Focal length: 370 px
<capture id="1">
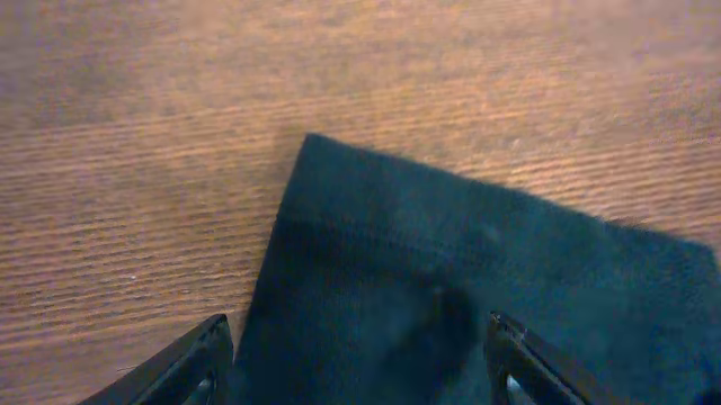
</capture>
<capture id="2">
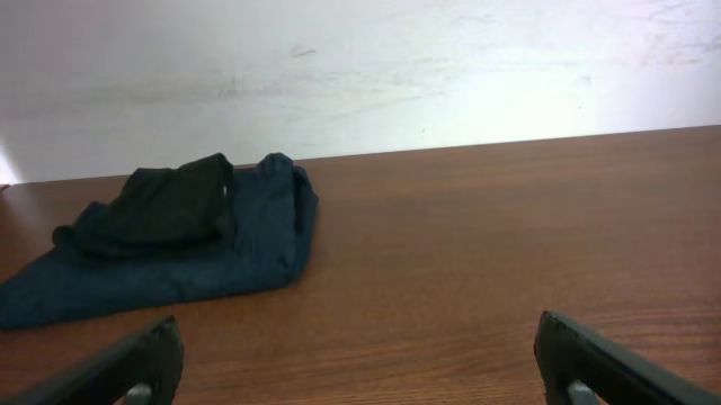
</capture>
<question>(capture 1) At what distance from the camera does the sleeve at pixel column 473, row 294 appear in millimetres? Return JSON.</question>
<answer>{"value_mm": 108}</answer>
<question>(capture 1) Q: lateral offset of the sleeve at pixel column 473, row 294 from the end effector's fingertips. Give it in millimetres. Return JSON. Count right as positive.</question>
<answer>{"right_mm": 34}</answer>
